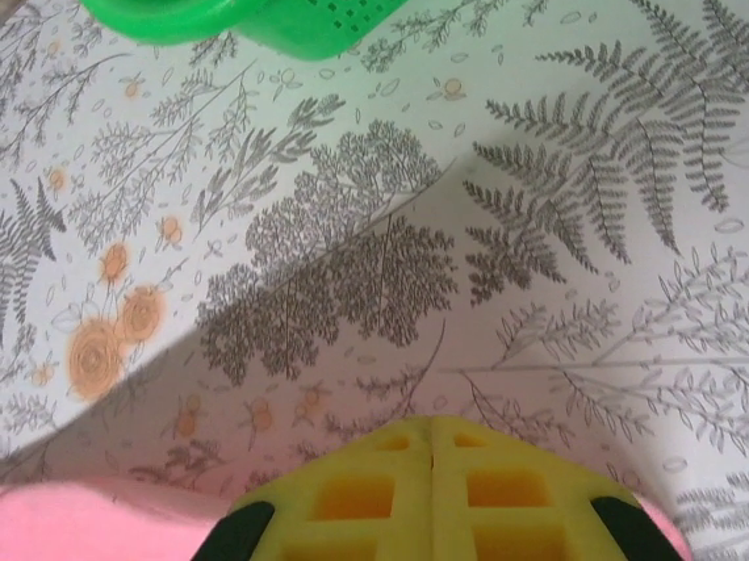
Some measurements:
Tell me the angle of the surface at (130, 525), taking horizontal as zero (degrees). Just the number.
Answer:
6
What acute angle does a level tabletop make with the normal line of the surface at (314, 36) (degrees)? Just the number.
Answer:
15
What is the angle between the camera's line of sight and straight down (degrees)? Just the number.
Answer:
26
